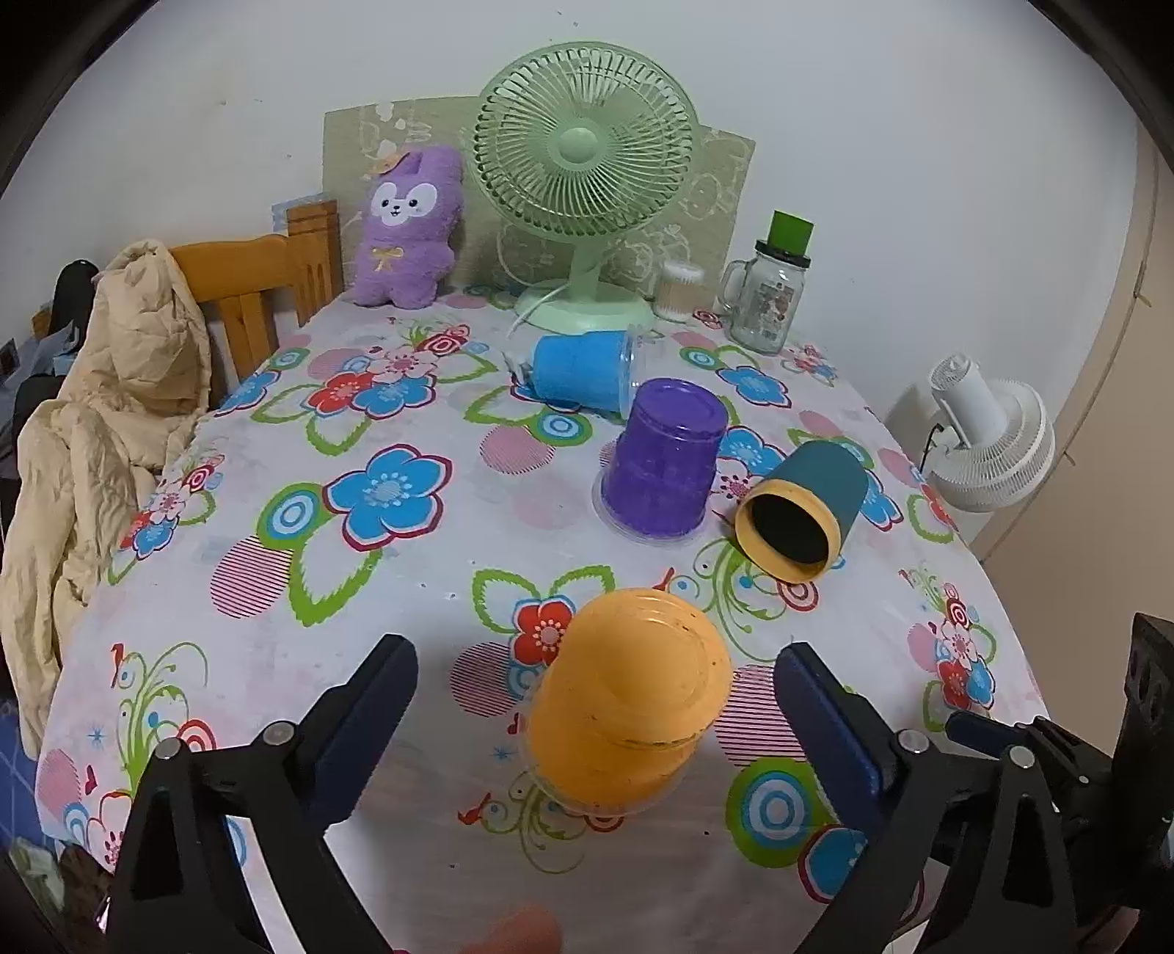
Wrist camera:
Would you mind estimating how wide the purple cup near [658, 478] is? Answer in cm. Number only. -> 5.8
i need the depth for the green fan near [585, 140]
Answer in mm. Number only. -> 293
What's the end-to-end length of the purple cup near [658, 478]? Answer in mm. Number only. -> 94
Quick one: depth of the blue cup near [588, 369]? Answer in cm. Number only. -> 32.7
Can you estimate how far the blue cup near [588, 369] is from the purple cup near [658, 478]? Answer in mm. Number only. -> 128
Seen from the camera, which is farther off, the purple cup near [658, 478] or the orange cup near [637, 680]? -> purple cup
